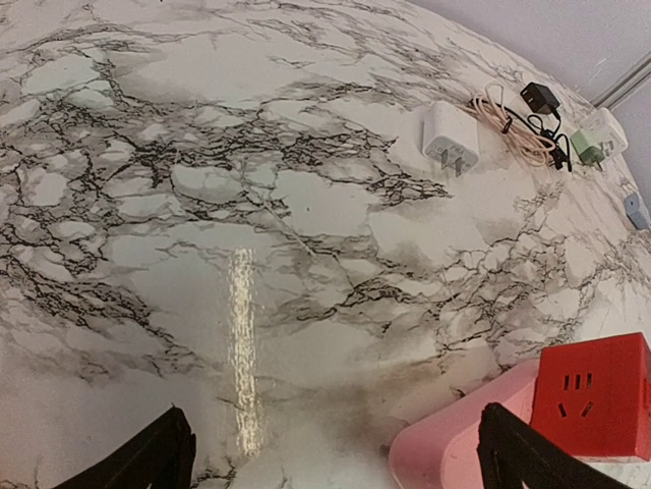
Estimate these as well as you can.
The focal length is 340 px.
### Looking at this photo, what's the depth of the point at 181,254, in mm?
155 millimeters

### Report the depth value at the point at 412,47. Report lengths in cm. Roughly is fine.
31 centimeters

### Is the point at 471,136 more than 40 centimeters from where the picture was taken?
No

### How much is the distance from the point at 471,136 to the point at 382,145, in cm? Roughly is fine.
7 centimeters

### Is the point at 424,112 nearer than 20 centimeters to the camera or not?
No

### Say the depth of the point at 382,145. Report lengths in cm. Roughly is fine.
23 centimeters

